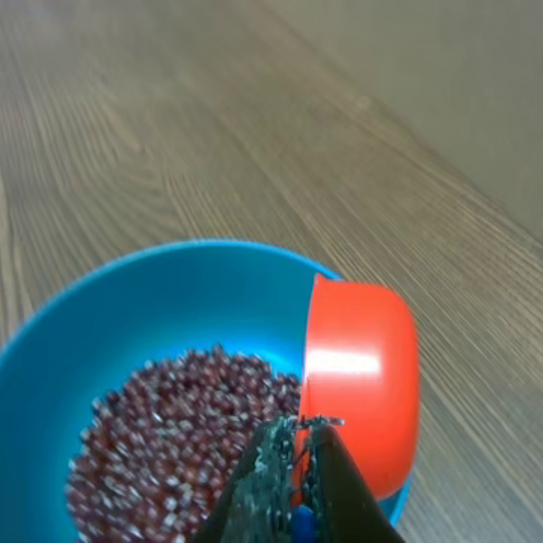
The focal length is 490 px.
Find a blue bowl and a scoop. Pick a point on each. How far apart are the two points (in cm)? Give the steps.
Blue bowl: pixel (190, 294), depth ≈ 25.1 cm
Scoop: pixel (362, 371), depth ≈ 12.5 cm
Offset in the image plane ≈ 7.6 cm
Depth offset = 25.1 − 12.5 = 12.6 cm
Straight-line distance = √(offset in the image plane² + depth offset²) = √(7.6² + 12.6²) = 14.7 cm
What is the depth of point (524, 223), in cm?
40.5
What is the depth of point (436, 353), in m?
0.321
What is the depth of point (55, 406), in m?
0.218
